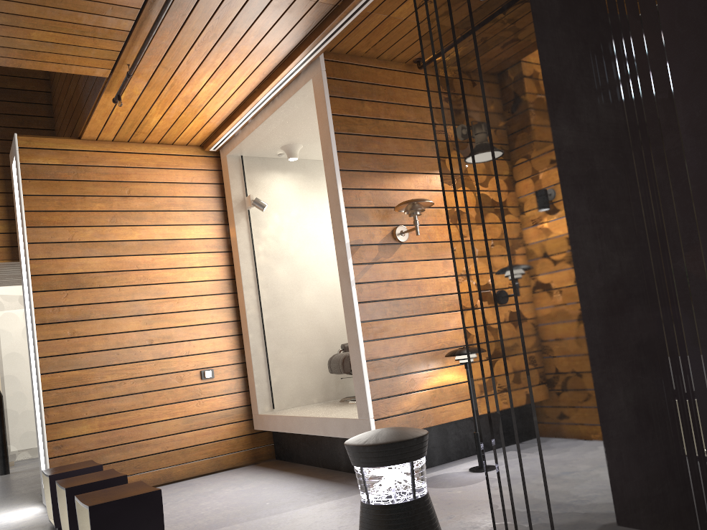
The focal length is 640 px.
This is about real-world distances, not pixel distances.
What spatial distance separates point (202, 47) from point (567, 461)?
11.9ft

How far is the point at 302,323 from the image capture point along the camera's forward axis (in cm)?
619

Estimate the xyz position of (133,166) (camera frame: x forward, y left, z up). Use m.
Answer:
(5.79, 1.98, 0.89)

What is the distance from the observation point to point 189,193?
6021 mm

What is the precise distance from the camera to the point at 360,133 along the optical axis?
462 cm

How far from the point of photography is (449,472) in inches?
172

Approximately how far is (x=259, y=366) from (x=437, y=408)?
6.53 feet

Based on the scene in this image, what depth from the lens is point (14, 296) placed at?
8.89m

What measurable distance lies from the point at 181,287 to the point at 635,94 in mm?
4490

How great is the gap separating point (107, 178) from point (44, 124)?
5.00 ft

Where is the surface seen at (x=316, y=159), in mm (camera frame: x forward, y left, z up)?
(6612, 384, 1085)

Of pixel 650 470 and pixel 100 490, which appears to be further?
pixel 100 490

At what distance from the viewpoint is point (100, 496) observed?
3214 mm

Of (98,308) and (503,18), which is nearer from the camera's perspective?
(503,18)

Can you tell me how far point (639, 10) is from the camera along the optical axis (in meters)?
2.29

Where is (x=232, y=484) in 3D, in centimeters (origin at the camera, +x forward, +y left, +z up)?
(506, 98, -177)

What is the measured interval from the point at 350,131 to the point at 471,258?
9.40ft

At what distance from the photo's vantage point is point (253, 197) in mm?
6015

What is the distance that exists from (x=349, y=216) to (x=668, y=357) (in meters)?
2.70

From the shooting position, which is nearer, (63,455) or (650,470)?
(650,470)

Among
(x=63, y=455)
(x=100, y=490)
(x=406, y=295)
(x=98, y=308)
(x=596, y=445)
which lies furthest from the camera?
(x=98, y=308)

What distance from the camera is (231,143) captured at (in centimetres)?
597

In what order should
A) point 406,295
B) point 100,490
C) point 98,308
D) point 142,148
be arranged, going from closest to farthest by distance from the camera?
point 100,490, point 406,295, point 98,308, point 142,148
